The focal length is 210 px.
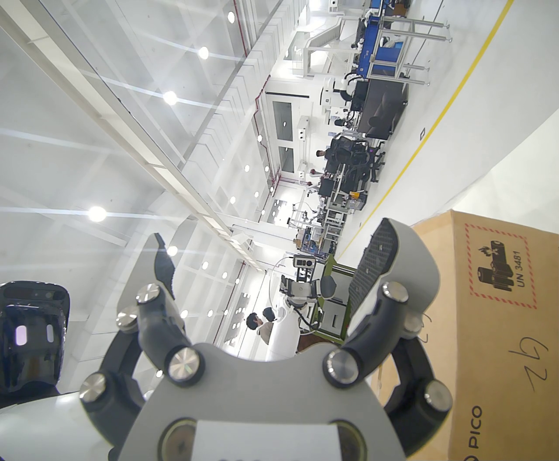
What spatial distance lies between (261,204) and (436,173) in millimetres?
5510

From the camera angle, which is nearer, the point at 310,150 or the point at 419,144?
the point at 419,144

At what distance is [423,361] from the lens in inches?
2.75

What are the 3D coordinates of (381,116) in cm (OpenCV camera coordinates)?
(213.6, -208.7, 387.8)

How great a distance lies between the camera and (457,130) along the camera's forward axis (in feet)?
5.70

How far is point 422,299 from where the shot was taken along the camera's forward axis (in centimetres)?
7.5

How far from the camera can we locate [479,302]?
0.20 meters

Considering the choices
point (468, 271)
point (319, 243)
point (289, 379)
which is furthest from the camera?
point (319, 243)

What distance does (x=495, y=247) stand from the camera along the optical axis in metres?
0.21

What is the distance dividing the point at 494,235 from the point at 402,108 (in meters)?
4.65

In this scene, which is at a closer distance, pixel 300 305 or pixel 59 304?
pixel 59 304

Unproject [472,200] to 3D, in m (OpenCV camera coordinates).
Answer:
(0.449, -0.053, 0.430)

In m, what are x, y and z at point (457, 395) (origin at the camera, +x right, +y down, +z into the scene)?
(0.178, 0.162, 0.175)

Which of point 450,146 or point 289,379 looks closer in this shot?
point 289,379

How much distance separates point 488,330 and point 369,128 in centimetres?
479.7

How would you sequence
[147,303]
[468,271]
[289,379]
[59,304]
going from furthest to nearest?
[59,304]
[468,271]
[147,303]
[289,379]

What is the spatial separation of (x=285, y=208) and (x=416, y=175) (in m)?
4.62

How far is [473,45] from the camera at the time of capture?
5.300 ft

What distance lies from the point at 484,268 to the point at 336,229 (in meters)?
6.14

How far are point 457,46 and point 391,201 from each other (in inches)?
78.51

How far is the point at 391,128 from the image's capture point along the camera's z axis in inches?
157.63

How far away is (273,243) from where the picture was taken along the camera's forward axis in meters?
6.44

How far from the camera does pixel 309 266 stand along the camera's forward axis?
2.073 feet
